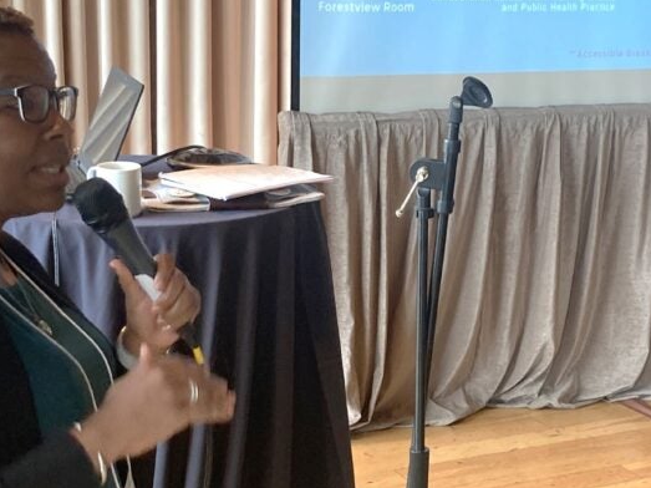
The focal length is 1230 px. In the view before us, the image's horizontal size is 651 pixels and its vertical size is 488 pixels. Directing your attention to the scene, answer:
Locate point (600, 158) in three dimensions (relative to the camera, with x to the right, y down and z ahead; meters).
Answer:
(0.80, -0.25, 3.53)

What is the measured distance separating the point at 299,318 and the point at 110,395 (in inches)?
44.4

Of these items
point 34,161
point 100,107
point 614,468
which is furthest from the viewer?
point 614,468

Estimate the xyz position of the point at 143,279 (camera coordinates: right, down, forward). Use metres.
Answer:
(-0.21, 0.04, 1.45)

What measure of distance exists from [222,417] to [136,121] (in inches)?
80.8

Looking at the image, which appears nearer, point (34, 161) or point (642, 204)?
point (34, 161)

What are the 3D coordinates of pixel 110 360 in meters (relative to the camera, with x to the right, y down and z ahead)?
(-0.24, 0.13, 1.39)

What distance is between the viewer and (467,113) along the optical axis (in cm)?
338

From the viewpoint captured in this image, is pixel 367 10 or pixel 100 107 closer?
pixel 100 107

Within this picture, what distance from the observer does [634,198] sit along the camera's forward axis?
361 cm

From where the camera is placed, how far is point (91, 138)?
2346 millimetres

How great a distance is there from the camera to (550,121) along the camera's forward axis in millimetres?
3446

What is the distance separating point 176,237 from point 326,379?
0.45 metres

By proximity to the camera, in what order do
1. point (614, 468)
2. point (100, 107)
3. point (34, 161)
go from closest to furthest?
point (34, 161) → point (100, 107) → point (614, 468)

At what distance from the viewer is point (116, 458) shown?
116cm

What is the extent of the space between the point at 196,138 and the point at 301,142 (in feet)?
0.96

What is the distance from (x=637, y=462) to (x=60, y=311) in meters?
2.20

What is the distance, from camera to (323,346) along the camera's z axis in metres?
2.30

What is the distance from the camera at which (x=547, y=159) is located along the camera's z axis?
3472mm

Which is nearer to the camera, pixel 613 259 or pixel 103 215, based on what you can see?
pixel 103 215

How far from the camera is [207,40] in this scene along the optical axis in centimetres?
318

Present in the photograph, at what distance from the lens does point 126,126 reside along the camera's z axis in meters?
2.33

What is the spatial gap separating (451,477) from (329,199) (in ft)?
2.58
